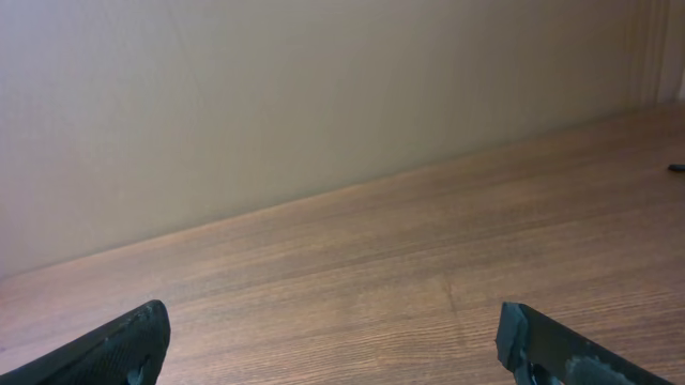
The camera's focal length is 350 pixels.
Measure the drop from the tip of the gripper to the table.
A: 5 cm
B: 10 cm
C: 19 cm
C
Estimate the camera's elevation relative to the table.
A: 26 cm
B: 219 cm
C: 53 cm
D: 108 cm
A
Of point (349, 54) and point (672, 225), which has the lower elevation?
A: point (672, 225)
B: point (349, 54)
A
